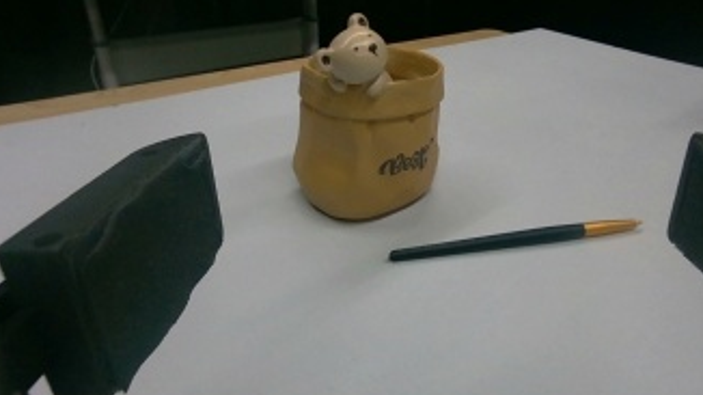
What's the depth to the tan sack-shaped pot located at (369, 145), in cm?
I'd say 23.7 cm.
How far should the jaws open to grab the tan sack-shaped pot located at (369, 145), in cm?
About 7.4 cm.
